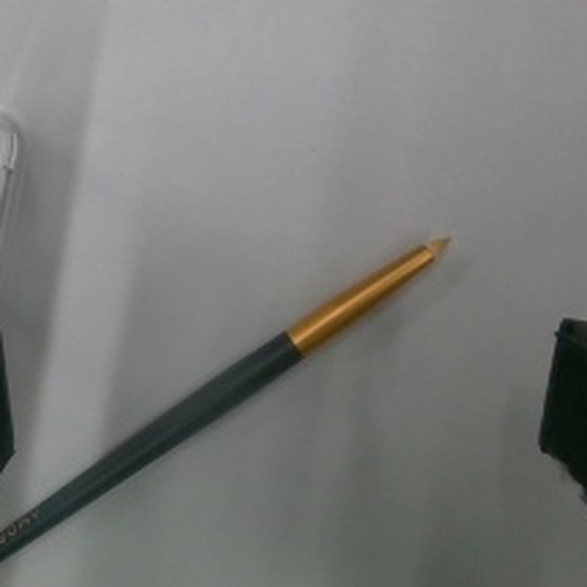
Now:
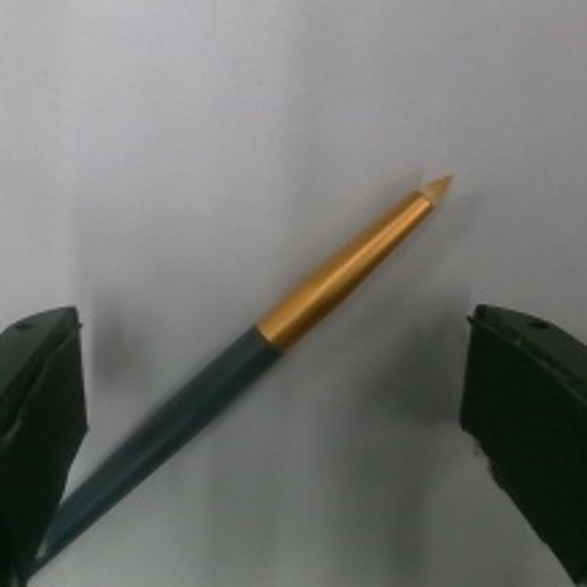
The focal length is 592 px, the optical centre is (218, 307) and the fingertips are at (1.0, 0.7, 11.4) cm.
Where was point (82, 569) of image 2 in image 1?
[92, 532]
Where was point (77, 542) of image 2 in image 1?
[80, 512]
